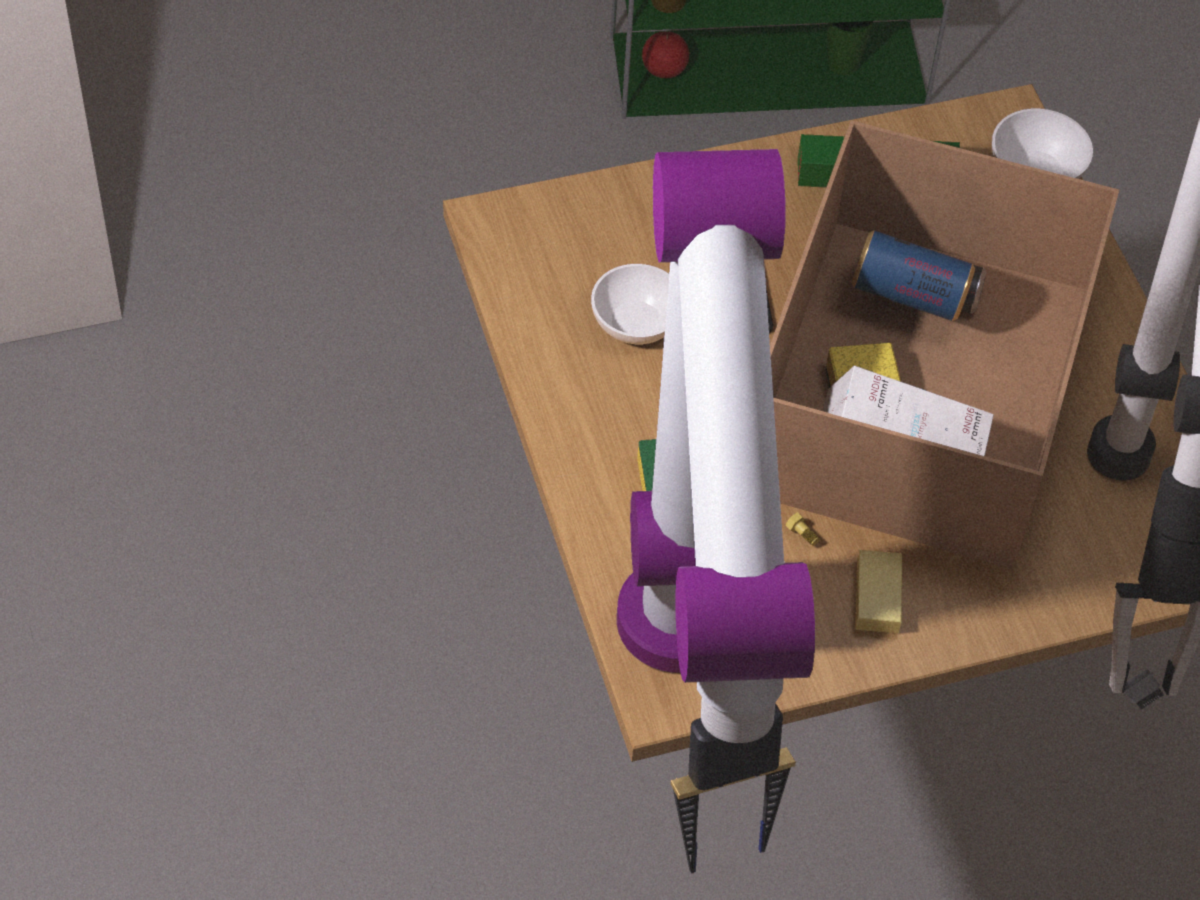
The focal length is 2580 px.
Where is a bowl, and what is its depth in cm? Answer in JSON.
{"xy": [1043, 142], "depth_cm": 303.6}
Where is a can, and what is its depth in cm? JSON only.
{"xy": [913, 275], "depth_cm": 279.3}
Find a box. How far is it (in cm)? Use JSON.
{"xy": [879, 591], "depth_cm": 264.7}
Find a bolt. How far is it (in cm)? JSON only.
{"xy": [802, 529], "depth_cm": 269.9}
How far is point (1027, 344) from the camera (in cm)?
287.0
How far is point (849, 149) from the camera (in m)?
2.860
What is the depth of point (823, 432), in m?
2.615
